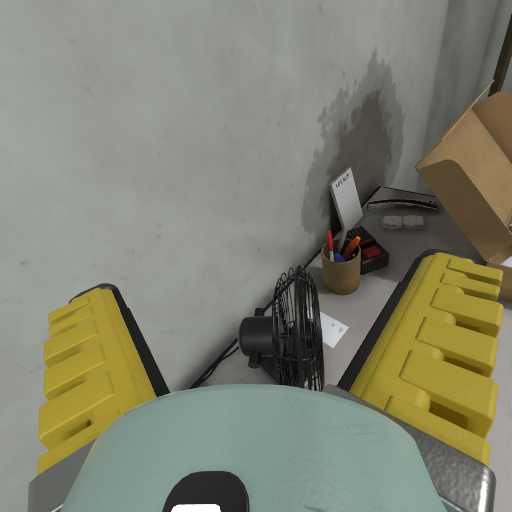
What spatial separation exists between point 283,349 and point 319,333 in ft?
0.37

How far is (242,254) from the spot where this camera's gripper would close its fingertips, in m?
0.49

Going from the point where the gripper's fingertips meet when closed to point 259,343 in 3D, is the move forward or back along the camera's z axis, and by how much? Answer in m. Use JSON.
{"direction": "forward", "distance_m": 0.311}

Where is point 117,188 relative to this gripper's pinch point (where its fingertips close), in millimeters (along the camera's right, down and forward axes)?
(-186, -106, 259)

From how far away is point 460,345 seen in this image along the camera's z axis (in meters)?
0.06

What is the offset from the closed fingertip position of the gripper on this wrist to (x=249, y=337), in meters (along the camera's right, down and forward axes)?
(-0.013, 0.106, 0.315)

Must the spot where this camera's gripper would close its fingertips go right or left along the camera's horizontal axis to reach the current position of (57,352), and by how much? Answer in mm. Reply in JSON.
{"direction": "left", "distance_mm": 60}

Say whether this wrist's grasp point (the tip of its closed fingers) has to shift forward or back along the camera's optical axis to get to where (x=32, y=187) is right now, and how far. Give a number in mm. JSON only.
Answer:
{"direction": "forward", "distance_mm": 194}

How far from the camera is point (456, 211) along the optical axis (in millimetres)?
534

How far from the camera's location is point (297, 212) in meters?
0.70

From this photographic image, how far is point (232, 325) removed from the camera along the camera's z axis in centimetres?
66.6

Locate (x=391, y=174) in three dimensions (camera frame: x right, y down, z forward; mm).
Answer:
(516, -310, 1086)

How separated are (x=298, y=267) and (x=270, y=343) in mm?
120

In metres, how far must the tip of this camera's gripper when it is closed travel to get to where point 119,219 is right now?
0.34

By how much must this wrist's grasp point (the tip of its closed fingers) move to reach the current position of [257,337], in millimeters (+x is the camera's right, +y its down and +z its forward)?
(-1, 105, 312)

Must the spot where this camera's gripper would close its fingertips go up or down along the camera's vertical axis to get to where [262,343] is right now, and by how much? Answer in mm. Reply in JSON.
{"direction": "down", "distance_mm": 114}

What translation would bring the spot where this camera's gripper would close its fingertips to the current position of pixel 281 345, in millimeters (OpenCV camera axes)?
(37, 123, 331)

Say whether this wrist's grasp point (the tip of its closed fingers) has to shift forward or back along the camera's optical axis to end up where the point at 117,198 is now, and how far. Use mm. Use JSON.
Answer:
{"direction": "forward", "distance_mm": 263}

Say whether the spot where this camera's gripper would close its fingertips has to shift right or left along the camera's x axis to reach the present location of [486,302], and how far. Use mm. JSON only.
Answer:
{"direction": "right", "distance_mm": 56}

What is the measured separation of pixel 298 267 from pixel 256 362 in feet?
0.50
